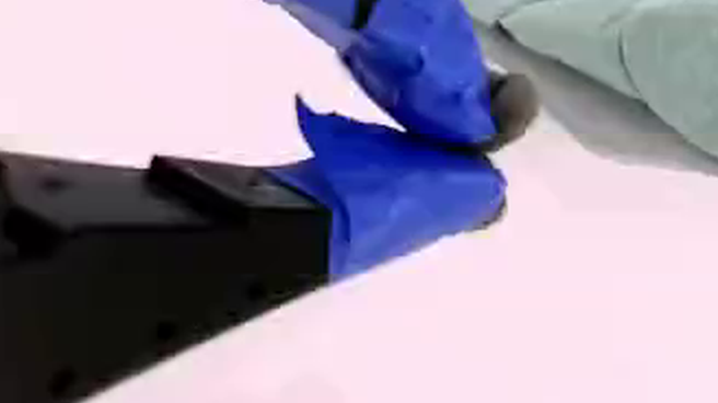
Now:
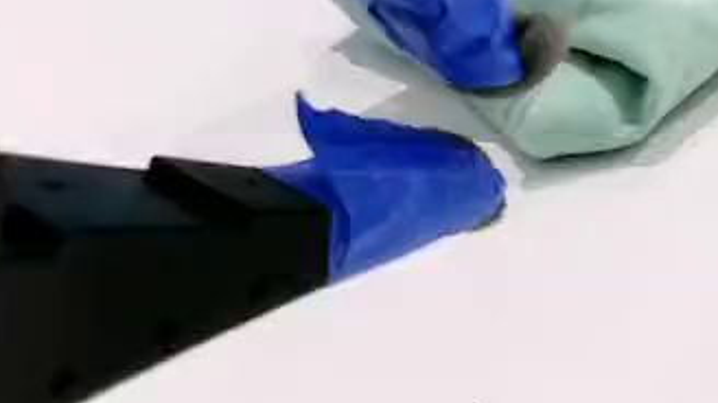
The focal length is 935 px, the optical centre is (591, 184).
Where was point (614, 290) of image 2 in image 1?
out of view
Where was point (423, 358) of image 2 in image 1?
out of view
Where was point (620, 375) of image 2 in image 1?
out of view
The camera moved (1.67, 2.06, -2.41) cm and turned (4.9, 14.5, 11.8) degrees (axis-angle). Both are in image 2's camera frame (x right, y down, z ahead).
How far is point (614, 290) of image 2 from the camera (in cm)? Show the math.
Same point in image 1: out of view, so can't triangulate
Depth ≈ 18.5 cm
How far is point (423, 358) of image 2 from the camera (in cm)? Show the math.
Same point in image 1: out of view, so can't triangulate
Depth ≈ 17.6 cm
